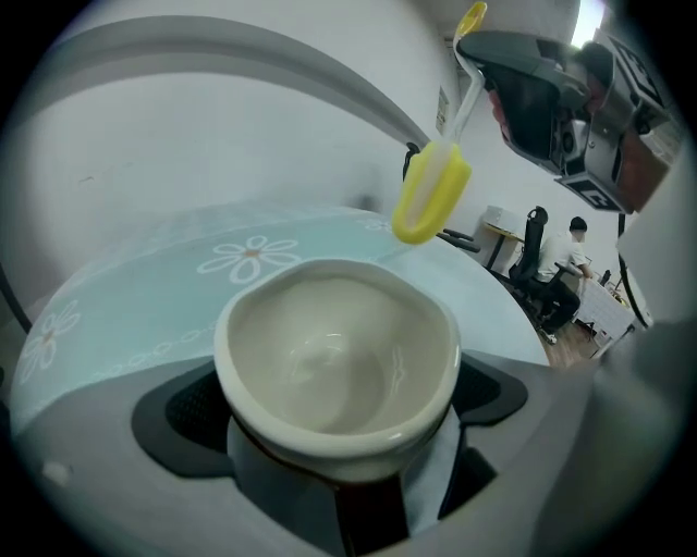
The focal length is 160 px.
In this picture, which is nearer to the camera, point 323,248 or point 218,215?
point 323,248

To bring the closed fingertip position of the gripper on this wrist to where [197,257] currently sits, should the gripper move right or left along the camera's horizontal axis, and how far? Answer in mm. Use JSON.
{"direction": "left", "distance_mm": 239}

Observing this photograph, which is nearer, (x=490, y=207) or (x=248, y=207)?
(x=248, y=207)

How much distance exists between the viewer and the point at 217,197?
0.559 m

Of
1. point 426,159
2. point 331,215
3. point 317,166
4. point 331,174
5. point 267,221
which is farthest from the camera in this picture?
point 331,174

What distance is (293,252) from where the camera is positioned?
24.6 centimetres

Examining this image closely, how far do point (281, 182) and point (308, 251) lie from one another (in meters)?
0.735

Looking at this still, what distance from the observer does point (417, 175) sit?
4.65 inches

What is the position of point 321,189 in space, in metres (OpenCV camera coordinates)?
(-0.181, -0.545, 0.968)

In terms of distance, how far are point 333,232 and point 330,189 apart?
814mm

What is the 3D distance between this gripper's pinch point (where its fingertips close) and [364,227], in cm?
36.9

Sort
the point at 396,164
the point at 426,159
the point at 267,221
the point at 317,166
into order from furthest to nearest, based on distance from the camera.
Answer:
the point at 396,164 > the point at 317,166 > the point at 267,221 > the point at 426,159

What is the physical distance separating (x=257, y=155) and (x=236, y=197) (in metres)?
0.222

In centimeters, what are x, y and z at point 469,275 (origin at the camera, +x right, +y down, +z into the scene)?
(21.9, 0.0, 26.5)

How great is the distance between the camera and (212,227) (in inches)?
12.22

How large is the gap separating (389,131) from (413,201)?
1623 mm

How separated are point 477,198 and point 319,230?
291.4 centimetres

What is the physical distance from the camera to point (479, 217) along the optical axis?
7.088 feet

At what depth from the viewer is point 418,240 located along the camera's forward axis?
133 millimetres

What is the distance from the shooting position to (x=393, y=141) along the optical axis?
1266 millimetres

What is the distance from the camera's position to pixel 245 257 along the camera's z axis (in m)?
0.216

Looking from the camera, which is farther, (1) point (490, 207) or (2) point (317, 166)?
(1) point (490, 207)

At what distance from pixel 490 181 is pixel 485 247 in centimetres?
106.4

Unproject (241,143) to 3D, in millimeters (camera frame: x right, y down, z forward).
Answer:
(-477, -582, 524)

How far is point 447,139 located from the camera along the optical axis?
1801 millimetres

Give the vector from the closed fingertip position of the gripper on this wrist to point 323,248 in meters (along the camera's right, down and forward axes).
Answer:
(-0.053, -0.099, 0.165)
